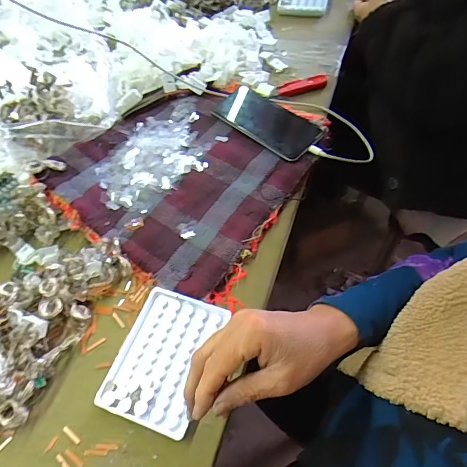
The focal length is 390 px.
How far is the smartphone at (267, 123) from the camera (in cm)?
57.3
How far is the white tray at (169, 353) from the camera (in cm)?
39.5
